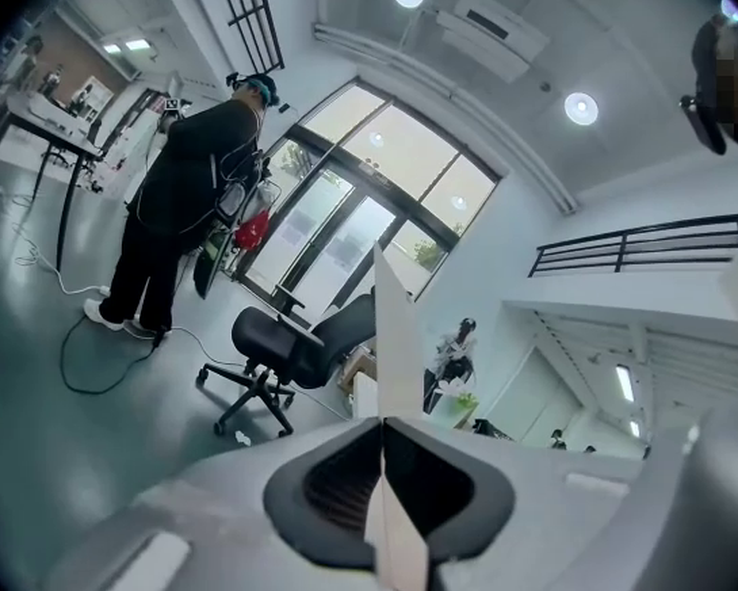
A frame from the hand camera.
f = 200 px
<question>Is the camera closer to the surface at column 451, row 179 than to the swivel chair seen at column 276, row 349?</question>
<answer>No.</answer>
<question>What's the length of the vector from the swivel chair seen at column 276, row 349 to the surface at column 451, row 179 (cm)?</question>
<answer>Best guess: 371.1 cm.</answer>
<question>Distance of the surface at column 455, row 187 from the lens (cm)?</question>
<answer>317.2 cm.</answer>
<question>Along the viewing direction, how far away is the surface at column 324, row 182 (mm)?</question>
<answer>It's 3017 mm away.</answer>
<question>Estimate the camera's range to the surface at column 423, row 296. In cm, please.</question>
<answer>291.8 cm from the camera.</answer>
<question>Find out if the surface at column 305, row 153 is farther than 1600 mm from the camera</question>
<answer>Yes.</answer>
